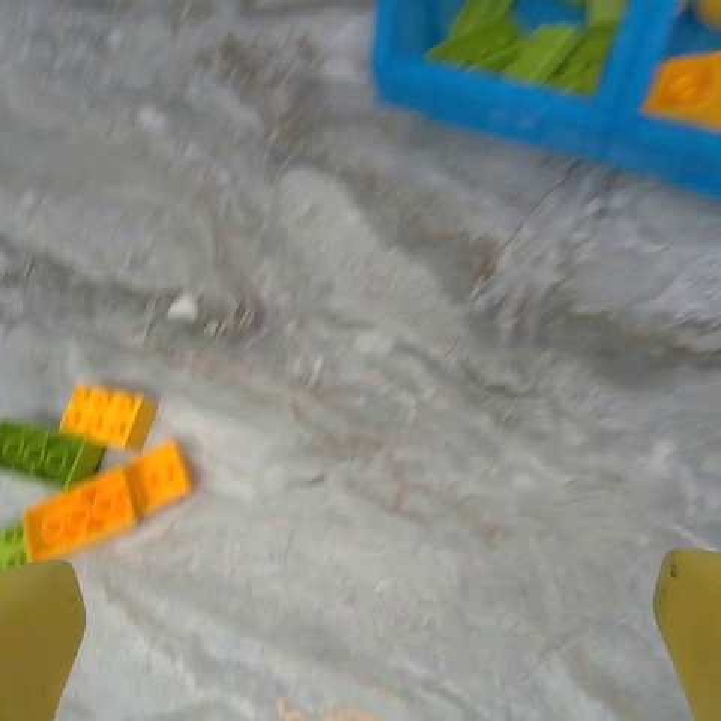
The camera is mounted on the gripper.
Q: Starting at the middle of the photo, does the path to the orange brick at 65,524 head away from or towards the left border?
A: towards
Q: To centre the larger green brick at 57,458 by extending the frame, which side should I extend, right or left?
A: left
